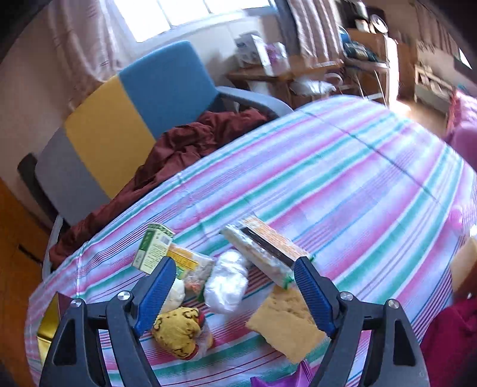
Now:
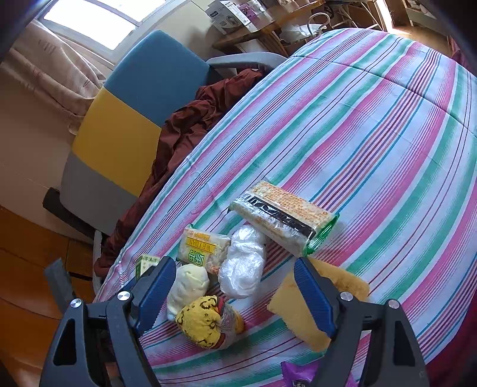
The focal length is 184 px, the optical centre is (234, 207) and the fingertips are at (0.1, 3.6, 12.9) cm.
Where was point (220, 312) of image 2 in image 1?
[200, 324]
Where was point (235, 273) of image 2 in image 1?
[222, 289]
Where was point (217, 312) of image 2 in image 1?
[197, 323]
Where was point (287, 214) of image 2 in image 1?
[274, 247]
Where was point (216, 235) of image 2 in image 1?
[198, 254]
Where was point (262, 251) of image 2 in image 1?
[246, 274]
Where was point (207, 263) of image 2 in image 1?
[185, 278]
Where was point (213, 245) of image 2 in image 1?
[195, 262]
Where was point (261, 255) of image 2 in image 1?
[246, 277]
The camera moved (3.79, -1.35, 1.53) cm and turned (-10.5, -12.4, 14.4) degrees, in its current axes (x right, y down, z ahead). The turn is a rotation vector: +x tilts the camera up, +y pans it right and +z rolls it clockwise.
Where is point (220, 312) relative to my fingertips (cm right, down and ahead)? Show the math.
Match in image 1: (200, 324)
Lens distortion: large, but it has little effect on this depth
Without the rotation = (200, 324) rotated by (10.5, 12.4, -14.4) degrees = (264, 281)
Shift in x = 264 - 220 = 44 px
Pixels from centre = 264 - 234 = 30 px
Depth = (focal length * move right - pixels from centre * move ahead) / shift = (184 * 3.79 - 30 * 1.53) / 44 = (697.36 - 45.9) / 44 = 651.46 / 44 = 14.8 cm
Right of the camera ~ -1.3 cm
Down from the camera ~ 9.6 cm
From the fingertips = (right, down, depth) - fingertips = (-1.3, 9.6, 14.8) - (0.1, 3.6, 12.9) = (-1.4, 6.0, 1.9) cm
Is that point where the fingertips would close? no
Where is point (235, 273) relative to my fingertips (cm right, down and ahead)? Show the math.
Match in image 1: (222, 289)
Lens distortion: small
Without the rotation = (222, 289) rotated by (10.5, 12.4, -14.4) degrees = (277, 248)
Shift in x = 277 - 235 = 42 px
Pixels from centre = 277 - 234 = 43 px
Depth = (focal length * move right - pixels from centre * move ahead) / shift = (184 * 3.79 - 43 * 1.53) / 42 = (697.36 - 65.79) / 42 = 631.57 / 42 = 15.0 cm
Right of the camera ~ 0.0 cm
Down from the camera ~ 5.6 cm
From the fingertips = (right, down, depth) - fingertips = (0.0, 5.6, 15.0) - (0.1, 3.6, 12.9) = (-0.1, 2.0, 2.1) cm
Is that point where the fingertips would close? no
